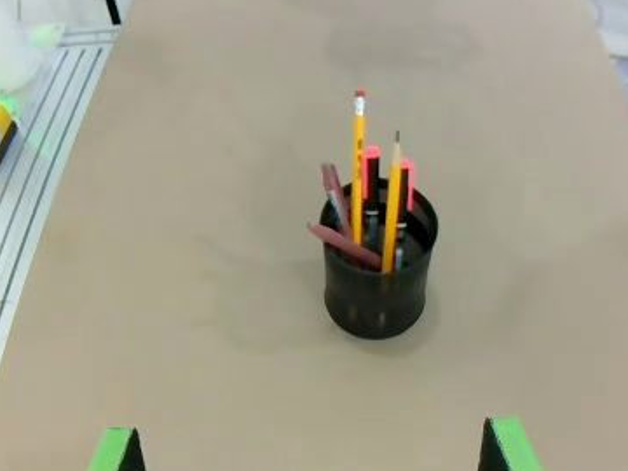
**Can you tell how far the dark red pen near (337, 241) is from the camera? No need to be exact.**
43 cm.

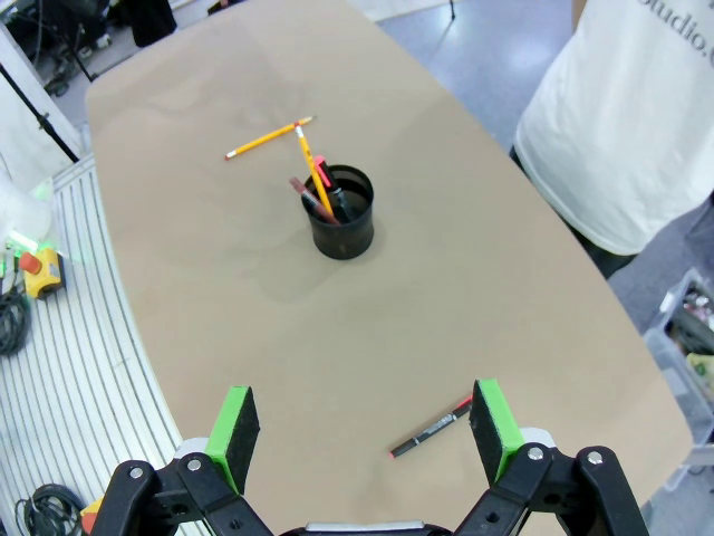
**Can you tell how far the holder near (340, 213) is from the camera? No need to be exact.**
48 cm.

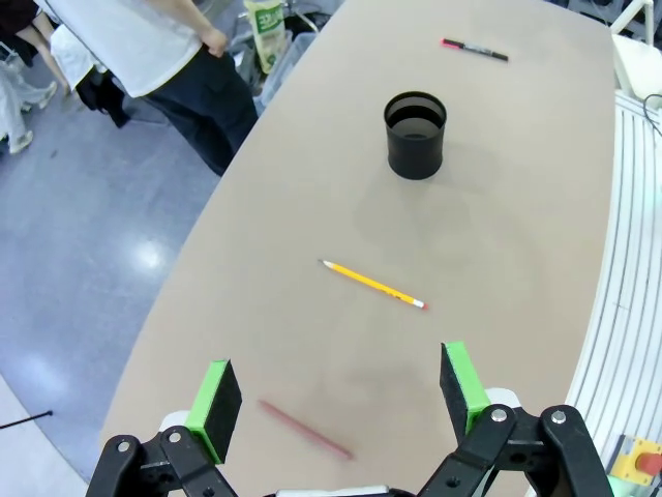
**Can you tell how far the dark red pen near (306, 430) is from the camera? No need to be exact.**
45 cm.

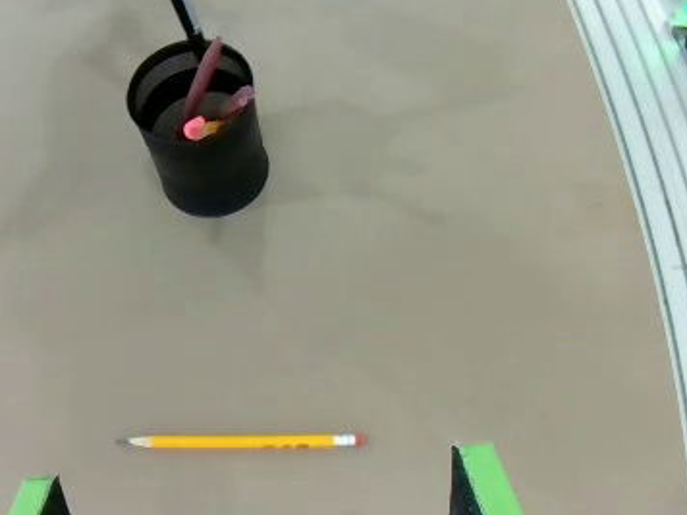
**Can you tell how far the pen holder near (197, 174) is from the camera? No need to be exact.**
45 cm.

